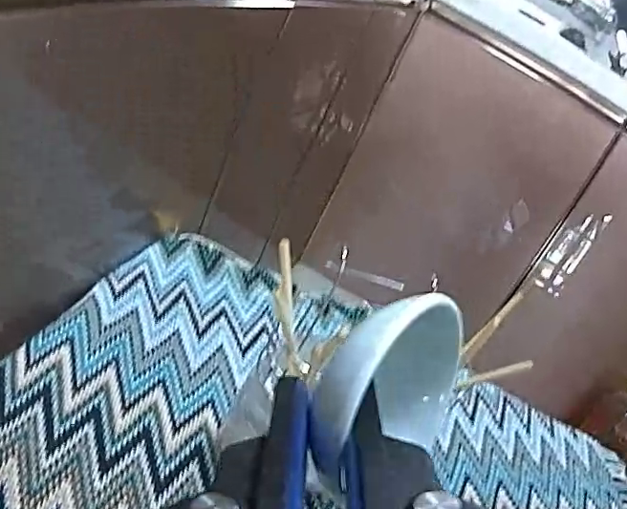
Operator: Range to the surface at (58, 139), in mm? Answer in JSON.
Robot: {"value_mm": 352}
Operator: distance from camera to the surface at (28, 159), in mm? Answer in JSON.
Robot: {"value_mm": 333}
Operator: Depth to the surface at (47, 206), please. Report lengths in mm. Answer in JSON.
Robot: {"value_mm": 381}
